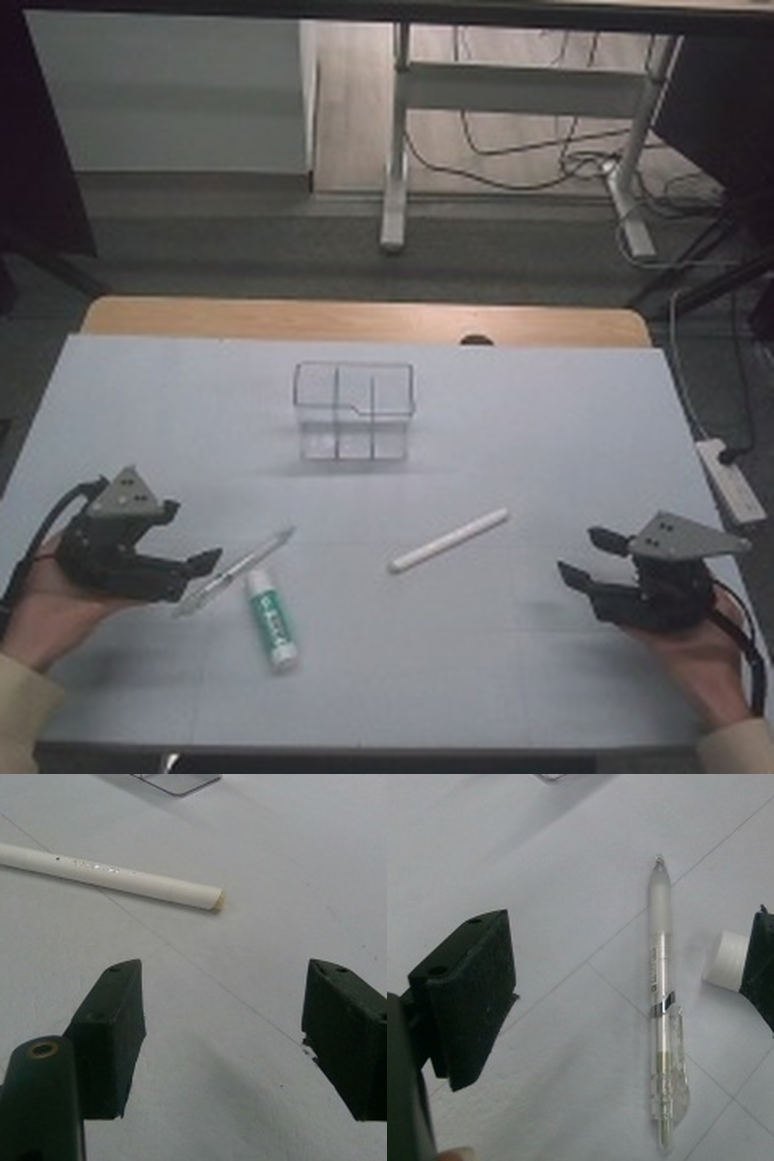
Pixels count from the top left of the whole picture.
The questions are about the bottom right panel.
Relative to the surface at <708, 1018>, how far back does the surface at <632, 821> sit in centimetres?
~5.3 cm

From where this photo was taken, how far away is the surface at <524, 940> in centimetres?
~18.2 cm

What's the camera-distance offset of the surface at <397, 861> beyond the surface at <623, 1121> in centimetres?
~6.3 cm

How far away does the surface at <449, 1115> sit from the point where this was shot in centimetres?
~14.8 cm

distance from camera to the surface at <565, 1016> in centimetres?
~16.4 cm

